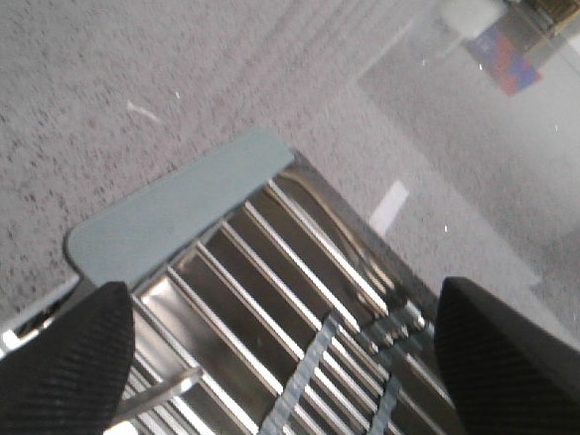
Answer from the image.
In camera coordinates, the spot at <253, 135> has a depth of 0.357 metres.
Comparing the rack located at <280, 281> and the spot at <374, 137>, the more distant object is the spot at <374, 137>.
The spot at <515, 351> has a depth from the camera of 0.091 metres.
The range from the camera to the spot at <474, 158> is 0.608 metres.
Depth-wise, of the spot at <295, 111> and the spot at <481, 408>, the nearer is the spot at <481, 408>.
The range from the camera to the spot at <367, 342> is 0.390 metres.
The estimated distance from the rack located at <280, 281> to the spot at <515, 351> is 0.293 metres.
